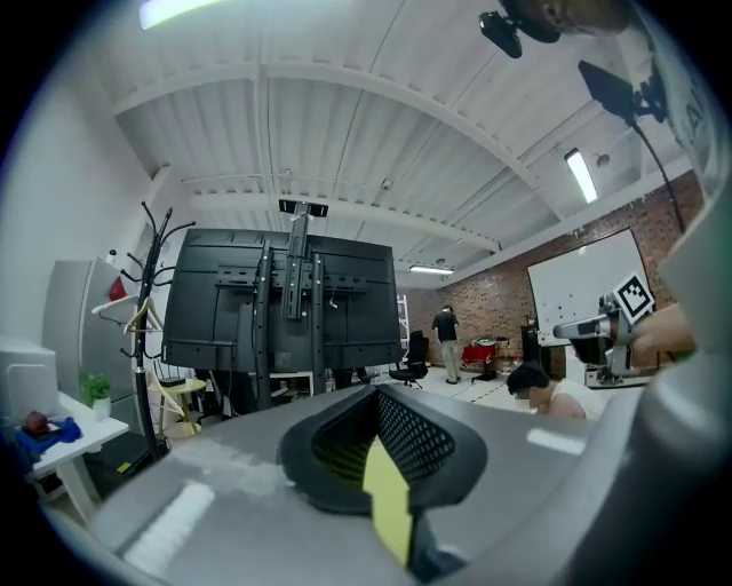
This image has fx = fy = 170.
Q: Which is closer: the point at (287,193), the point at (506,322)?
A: The point at (287,193)
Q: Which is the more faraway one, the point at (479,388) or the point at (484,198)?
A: The point at (479,388)
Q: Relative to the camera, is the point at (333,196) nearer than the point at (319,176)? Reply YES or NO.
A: NO
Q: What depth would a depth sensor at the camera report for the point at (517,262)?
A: Approximately 2.7 metres
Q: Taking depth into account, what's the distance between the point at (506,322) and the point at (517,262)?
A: Approximately 1.2 metres
